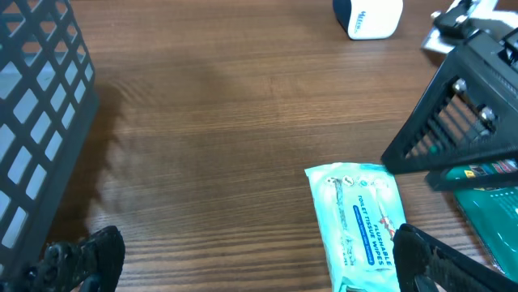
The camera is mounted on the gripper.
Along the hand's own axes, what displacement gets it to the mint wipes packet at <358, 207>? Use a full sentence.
The TCP reaches the mint wipes packet at <358, 207> after a tool-frame translation of 0.083 m to the right, 0.069 m down and 0.103 m forward.
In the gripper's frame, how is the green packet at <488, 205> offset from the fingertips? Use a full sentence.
The hand-frame displacement from the fingertips to the green packet at <488, 205> is 0.210 m to the right, 0.081 m down and 0.120 m forward.
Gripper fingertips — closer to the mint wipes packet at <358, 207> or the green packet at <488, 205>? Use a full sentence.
Between the mint wipes packet at <358, 207> and the green packet at <488, 205>, the end effector is closest to the mint wipes packet.
